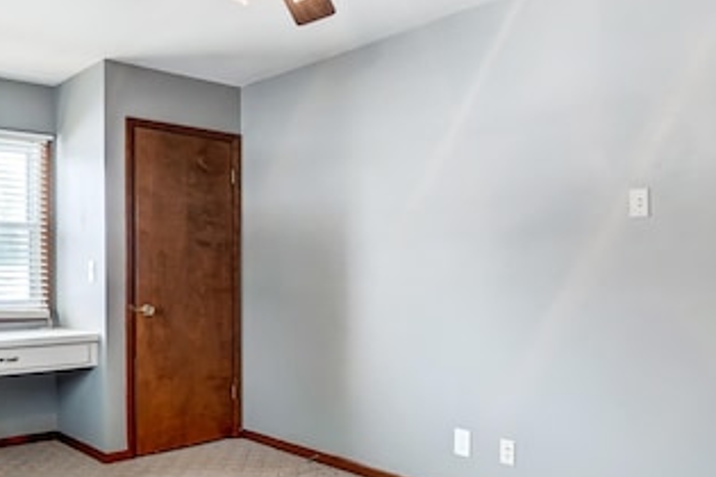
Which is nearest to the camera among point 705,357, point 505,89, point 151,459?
point 705,357

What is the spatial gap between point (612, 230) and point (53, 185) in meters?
3.30

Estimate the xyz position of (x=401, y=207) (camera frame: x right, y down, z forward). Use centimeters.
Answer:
(20, -15, 351)

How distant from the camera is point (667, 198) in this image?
270 cm

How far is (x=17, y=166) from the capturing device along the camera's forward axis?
4046 mm

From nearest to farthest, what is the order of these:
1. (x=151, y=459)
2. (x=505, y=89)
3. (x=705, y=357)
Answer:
(x=705, y=357), (x=505, y=89), (x=151, y=459)

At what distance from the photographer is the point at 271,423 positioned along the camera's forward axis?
13.6 ft

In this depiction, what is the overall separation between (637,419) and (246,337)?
2406mm

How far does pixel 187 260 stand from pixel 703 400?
278 cm

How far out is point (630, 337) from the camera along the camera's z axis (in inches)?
108

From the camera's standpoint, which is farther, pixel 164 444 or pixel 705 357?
pixel 164 444

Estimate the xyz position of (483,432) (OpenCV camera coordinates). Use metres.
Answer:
(0.55, 0.89, 3.14)

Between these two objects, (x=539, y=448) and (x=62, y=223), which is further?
(x=62, y=223)

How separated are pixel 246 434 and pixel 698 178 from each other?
9.71 ft

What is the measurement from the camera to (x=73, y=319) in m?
3.95

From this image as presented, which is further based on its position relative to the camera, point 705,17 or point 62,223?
point 62,223

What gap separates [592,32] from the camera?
2.91m

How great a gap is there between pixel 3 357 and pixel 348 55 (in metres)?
2.51

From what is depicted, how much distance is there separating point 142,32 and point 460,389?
2368 mm

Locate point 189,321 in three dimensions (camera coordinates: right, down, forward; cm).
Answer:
(-107, 52, 409)

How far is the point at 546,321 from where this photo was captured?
2.97 metres

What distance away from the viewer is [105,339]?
369cm

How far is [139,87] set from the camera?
3.90 metres
